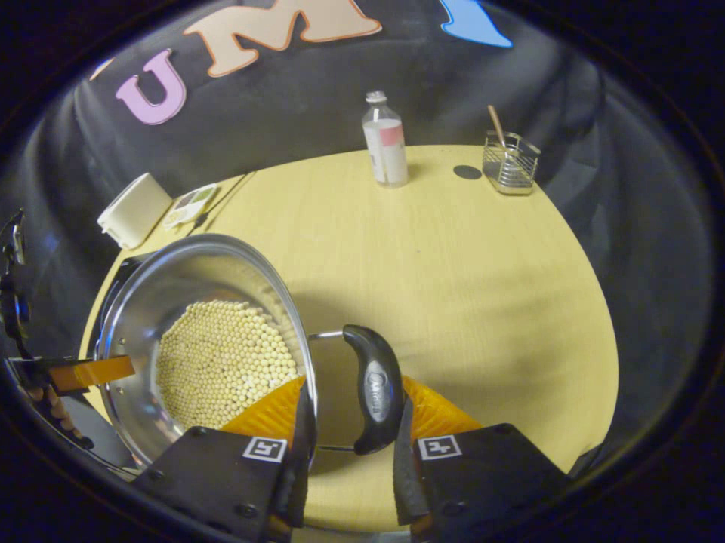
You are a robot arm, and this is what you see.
Query: So how far away from us is the small bottle at pixel (386, 143) in this picture? (Unit: inches)
Result: I'd say 11.8 inches.
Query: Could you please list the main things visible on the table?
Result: There is a metal pan of yellowish balls, a clear bottle, a wire basket, a white boxy object and a small tray.
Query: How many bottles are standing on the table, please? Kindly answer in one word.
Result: One
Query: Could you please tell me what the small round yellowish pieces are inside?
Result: A shiny metal pan
Query: What's the distance between the point at (436, 191) and the pot at pixel (197, 272)? (Unit: inches)
Result: 13.7 inches or so.
Query: What's the distance from my viewpoint to the pot at pixel (197, 272)? (Unit: inches)
Result: I'd estimate 7.2 inches.
